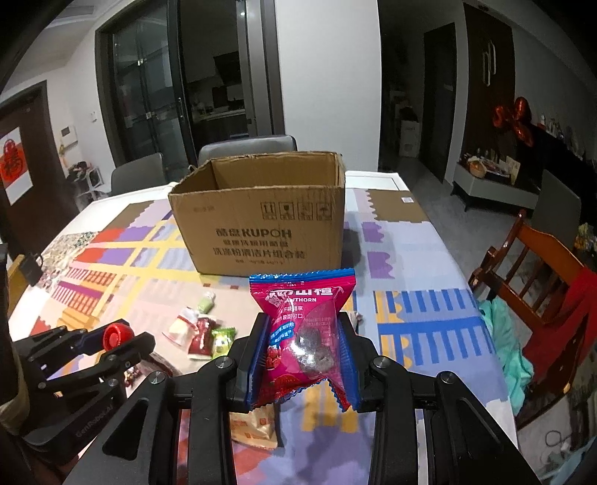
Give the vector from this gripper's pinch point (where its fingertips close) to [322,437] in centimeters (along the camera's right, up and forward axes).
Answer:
(2.0, -14.5, 4.9)

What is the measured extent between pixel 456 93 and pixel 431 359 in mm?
2774

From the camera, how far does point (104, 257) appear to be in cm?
43.0

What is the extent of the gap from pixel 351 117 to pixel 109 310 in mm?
1447

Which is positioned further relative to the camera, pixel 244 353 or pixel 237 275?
pixel 237 275

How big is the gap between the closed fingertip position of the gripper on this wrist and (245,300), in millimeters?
210

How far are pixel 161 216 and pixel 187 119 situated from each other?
1.249m

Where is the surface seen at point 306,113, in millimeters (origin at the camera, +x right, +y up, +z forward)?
(27, 861, 1197)

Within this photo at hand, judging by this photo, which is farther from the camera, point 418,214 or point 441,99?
point 441,99

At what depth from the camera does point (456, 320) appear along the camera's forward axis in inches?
10.36

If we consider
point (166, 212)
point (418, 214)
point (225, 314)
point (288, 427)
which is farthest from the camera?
point (166, 212)

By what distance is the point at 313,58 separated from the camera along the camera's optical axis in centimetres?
95.3

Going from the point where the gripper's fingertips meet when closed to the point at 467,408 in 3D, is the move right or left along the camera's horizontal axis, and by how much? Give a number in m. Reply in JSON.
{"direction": "right", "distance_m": 0.051}

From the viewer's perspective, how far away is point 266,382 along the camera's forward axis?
0.266ft

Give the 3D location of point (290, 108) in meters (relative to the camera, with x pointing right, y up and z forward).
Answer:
(-0.067, 0.897, 1.179)

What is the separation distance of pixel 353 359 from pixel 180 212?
28.3 centimetres

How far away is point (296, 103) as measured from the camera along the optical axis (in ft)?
3.791

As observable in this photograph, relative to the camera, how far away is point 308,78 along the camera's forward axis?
104.3 centimetres

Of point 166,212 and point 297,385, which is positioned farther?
point 166,212

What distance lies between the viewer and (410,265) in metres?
0.354

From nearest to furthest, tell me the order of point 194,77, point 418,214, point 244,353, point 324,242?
1. point 244,353
2. point 324,242
3. point 418,214
4. point 194,77

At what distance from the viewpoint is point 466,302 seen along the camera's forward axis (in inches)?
11.10

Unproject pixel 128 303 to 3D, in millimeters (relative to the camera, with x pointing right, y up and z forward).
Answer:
(-311, -83, 320)

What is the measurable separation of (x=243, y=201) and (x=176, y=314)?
0.200 m

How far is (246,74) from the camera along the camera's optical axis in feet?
3.975

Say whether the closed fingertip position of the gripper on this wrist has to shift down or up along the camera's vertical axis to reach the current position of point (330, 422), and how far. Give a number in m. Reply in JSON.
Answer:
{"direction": "down", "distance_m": 0.133}

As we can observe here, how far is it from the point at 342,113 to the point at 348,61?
13.85 inches
